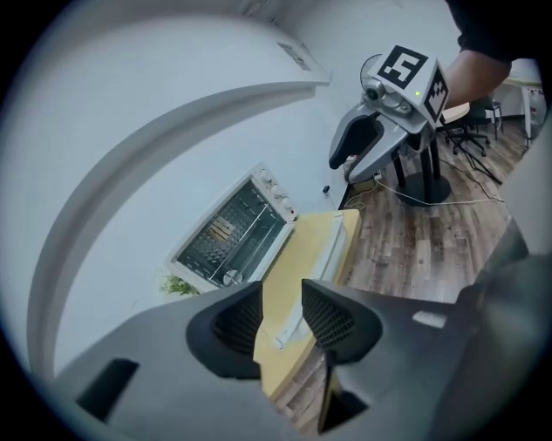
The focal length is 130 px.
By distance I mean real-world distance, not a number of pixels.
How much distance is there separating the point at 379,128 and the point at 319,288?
0.200m

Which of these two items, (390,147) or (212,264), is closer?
(390,147)

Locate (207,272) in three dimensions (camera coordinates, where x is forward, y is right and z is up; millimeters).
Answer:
(423, -245, -185)

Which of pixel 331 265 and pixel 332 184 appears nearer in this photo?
pixel 331 265

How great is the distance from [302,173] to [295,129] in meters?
0.458

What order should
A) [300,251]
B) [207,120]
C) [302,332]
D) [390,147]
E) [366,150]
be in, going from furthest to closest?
[207,120] > [300,251] > [302,332] > [366,150] > [390,147]

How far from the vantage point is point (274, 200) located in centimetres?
45.8

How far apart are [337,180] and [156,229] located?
5.605 ft

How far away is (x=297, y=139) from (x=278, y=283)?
121.2 centimetres

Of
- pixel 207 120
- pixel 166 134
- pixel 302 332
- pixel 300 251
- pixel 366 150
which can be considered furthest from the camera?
pixel 207 120

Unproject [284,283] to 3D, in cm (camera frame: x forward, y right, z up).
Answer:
(35.0, 2.4, -17.8)

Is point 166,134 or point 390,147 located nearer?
point 390,147

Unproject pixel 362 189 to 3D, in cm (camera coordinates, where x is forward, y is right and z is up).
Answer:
(147.3, 109.8, 39.4)

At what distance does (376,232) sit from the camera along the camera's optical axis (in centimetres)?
99.4

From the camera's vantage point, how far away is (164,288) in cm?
46.0

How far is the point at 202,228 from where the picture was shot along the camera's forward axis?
0.324 metres

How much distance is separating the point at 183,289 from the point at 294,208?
64.7cm

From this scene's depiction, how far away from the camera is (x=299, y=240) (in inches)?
17.56

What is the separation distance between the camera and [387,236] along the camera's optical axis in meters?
0.888

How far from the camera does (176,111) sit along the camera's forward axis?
43.7cm

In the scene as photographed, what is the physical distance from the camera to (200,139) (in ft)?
2.058

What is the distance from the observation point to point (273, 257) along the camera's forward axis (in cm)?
44.5

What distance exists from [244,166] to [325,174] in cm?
92.6
